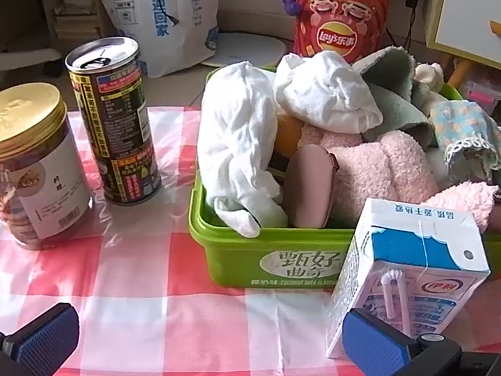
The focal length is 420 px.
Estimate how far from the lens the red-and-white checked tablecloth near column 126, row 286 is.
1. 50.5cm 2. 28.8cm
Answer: 2.
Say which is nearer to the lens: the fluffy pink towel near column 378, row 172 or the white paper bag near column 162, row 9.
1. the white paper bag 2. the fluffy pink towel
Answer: 2.
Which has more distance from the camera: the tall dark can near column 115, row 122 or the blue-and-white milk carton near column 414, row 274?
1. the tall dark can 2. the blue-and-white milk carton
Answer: 1.
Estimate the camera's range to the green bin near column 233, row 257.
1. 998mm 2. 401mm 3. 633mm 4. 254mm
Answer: 4.
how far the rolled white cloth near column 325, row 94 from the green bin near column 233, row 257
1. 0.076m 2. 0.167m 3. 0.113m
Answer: 3.
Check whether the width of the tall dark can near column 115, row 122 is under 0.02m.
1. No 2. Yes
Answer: 1.
